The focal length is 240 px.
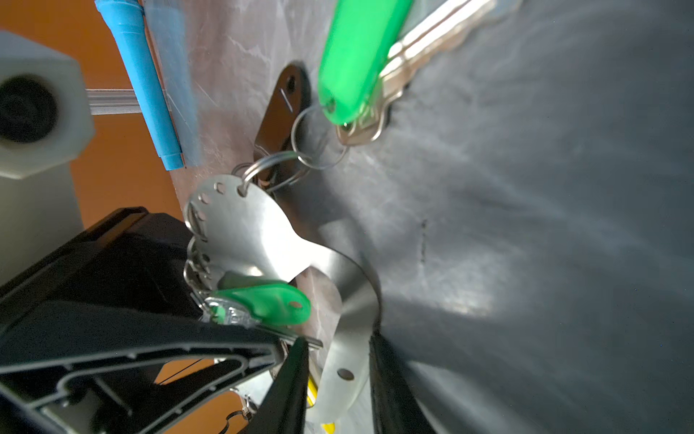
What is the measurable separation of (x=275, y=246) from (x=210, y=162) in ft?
0.626

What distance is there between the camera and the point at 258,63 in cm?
11.4

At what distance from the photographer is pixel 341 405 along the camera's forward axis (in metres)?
0.119

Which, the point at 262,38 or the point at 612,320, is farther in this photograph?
the point at 262,38

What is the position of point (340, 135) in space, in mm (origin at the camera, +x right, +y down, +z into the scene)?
(0, -22, 78)

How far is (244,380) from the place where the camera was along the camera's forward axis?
0.316 ft

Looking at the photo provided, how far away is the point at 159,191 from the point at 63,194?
69.8 cm

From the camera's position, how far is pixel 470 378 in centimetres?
6.5

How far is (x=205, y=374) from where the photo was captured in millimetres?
101

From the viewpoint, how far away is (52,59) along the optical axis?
7.4 centimetres

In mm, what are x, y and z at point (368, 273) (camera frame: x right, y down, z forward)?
(11, 22, 88)

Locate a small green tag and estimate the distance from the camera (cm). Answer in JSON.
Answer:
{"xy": [266, 302], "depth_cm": 9.8}

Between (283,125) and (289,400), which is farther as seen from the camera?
(283,125)

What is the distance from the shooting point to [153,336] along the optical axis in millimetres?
80

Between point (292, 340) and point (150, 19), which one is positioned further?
point (150, 19)

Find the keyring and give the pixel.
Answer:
[263, 232]

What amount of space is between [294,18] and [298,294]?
94 millimetres

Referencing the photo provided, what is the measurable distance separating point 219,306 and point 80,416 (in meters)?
0.055

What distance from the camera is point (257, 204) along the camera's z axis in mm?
87
